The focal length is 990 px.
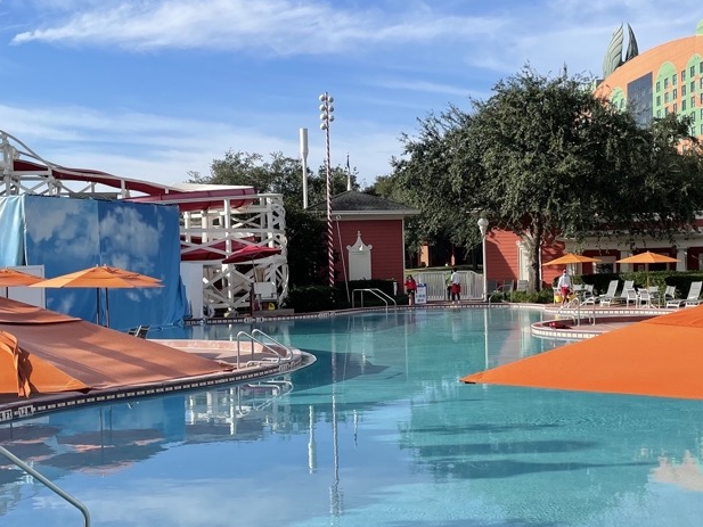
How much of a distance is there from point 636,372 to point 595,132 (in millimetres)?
33792

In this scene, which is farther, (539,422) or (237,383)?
(237,383)

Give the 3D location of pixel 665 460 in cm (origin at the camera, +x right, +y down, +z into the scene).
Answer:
(312, 196, 964)

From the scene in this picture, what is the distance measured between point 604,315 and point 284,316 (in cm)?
1054

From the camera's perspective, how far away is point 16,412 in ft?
43.4

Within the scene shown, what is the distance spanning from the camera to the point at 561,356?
2.98m

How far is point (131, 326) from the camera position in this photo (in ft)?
78.7

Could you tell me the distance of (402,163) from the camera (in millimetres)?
39472

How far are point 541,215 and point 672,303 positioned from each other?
7946mm

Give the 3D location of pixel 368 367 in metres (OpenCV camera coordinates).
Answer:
(0.32, 1.92, 18.29)

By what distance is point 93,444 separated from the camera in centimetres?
1145

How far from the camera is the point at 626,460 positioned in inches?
381

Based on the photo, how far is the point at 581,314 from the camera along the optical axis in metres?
26.7

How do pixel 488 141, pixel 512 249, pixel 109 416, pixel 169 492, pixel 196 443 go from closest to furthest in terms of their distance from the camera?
1. pixel 169 492
2. pixel 196 443
3. pixel 109 416
4. pixel 488 141
5. pixel 512 249

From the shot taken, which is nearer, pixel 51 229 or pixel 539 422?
pixel 539 422

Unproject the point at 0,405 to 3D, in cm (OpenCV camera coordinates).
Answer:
(-455, 186, 1309)

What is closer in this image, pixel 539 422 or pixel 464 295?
pixel 539 422

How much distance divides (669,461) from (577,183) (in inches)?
1024

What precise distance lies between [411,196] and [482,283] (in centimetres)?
498

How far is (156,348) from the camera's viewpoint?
3.77 meters

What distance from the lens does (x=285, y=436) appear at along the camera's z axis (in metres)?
11.6

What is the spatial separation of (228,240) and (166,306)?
199 inches

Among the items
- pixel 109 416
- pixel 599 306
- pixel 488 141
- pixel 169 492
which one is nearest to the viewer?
pixel 169 492
